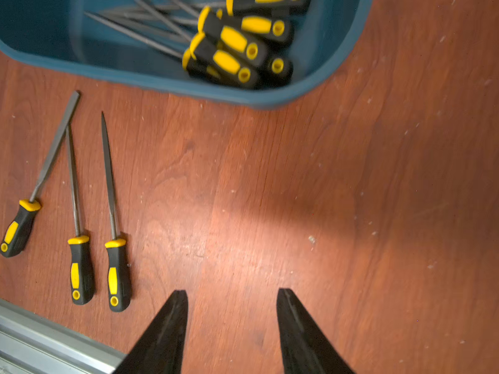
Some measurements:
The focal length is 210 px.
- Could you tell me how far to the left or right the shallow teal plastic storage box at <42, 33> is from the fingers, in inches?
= 6.3 to the left
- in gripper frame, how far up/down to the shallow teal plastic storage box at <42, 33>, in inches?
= 4.5 up
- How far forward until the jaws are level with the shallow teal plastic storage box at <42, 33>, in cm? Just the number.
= 14.1
